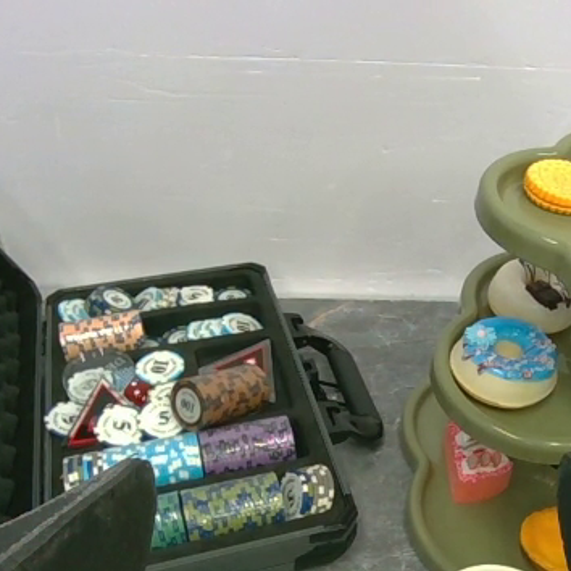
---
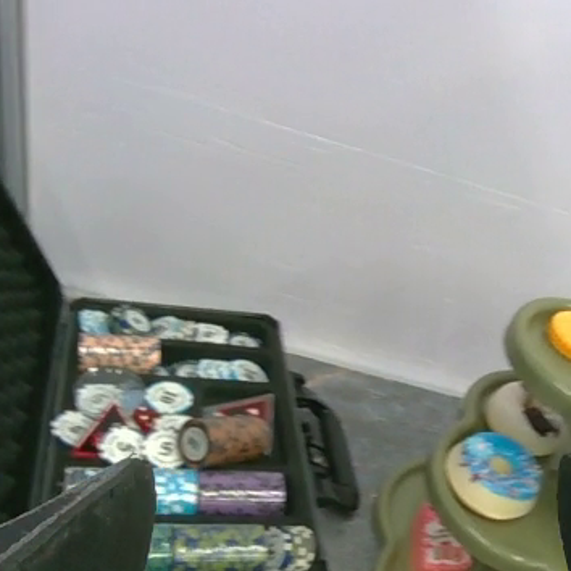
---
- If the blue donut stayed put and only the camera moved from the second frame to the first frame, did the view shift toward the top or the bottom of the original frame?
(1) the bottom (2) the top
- (1)
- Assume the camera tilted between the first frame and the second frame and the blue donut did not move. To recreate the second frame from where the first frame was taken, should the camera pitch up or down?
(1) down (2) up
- (2)
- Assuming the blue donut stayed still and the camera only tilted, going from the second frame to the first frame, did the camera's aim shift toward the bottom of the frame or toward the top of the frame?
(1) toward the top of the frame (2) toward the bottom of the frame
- (2)
